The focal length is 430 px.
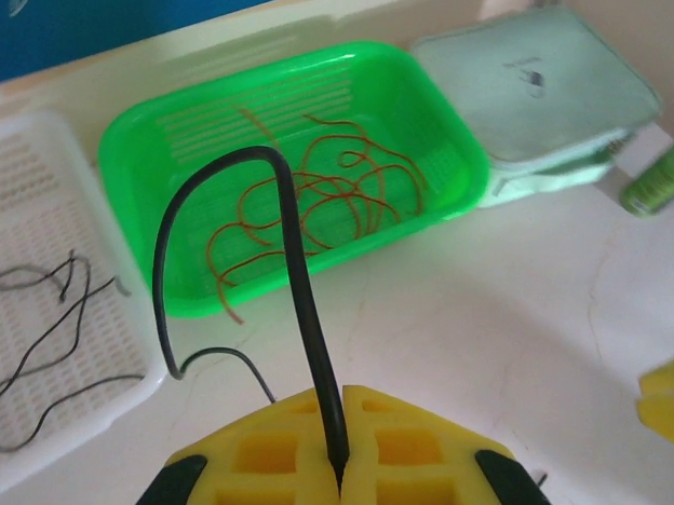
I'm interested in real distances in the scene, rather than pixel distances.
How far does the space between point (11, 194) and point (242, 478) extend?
0.56m

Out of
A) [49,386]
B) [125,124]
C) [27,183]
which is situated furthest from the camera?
[27,183]

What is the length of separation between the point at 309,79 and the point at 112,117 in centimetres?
25.2

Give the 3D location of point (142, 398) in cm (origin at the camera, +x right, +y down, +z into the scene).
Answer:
(-14.9, 11.2, 32.2)

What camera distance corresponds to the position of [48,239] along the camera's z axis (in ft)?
1.59

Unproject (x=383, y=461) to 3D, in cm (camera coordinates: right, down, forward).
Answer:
(0.8, 3.5, 7.2)

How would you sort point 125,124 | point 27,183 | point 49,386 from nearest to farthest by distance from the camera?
point 49,386, point 125,124, point 27,183

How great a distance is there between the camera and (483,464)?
61 mm

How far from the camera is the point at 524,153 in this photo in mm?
457

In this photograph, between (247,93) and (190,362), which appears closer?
(190,362)

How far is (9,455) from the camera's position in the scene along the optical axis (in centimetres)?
38.5

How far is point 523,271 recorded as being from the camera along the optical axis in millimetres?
493

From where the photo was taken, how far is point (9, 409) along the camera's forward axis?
1.323 feet

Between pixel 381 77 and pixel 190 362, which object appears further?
pixel 381 77

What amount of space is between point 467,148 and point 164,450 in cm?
42.9

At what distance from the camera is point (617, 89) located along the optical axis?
1.653 ft

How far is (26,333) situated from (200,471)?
0.49 metres

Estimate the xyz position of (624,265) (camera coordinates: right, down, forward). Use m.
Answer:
(0.340, 0.016, 0.499)

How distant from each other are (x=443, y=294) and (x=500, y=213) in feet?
0.45

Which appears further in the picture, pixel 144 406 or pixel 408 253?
pixel 408 253

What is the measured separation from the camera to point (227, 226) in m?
0.50

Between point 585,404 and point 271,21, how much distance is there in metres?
0.56

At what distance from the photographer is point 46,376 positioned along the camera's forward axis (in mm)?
418
